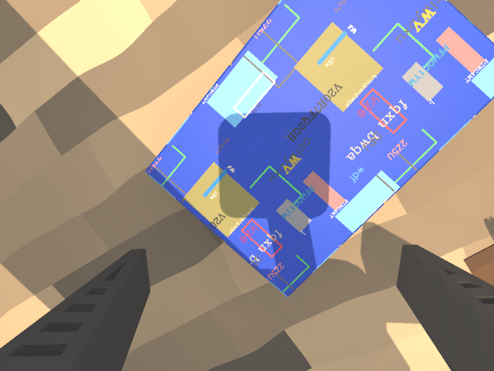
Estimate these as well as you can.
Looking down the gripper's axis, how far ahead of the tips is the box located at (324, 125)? 3.7cm
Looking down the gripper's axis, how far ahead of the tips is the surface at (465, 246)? 4.0cm
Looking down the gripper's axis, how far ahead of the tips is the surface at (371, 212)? 2.9cm
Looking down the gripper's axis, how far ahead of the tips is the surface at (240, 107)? 4.2cm
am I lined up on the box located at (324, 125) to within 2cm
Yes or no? no
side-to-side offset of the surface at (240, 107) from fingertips left 1.0cm
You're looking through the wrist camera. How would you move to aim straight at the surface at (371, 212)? right 4.1cm / up 0.6cm
